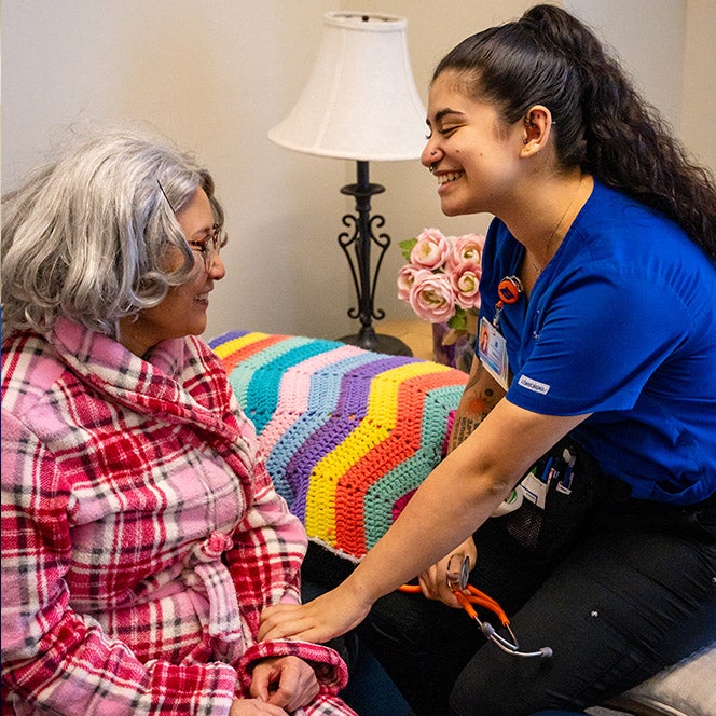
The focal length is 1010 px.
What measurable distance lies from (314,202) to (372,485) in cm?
128

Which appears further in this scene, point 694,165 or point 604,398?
point 694,165

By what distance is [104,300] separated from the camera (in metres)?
1.16

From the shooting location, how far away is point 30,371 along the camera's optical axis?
1.18 m

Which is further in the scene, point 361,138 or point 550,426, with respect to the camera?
point 361,138

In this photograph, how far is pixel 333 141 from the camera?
218 cm

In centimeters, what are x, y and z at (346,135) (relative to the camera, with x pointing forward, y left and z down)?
(218, 2, -48)

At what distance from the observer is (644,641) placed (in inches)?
55.5

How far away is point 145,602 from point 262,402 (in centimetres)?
53

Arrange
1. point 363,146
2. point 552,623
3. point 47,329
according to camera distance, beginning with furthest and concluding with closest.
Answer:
point 363,146 → point 552,623 → point 47,329

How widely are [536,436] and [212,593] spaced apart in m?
0.46

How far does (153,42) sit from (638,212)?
1.25 meters

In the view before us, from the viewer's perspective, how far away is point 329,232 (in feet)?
9.27

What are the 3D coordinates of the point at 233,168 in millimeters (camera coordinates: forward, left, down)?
(2439, 300, -455)

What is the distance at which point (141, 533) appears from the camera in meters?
1.22

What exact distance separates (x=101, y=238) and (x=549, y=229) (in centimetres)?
60

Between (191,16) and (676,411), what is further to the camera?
(191,16)

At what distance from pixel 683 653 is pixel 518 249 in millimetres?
637

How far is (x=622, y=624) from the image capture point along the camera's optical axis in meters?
1.41

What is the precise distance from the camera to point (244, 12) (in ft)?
7.77

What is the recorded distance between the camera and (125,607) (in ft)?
4.14

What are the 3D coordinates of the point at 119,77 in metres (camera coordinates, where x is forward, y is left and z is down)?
(2.10, 0.49, -0.58)

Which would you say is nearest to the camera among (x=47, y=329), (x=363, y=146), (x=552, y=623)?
(x=47, y=329)
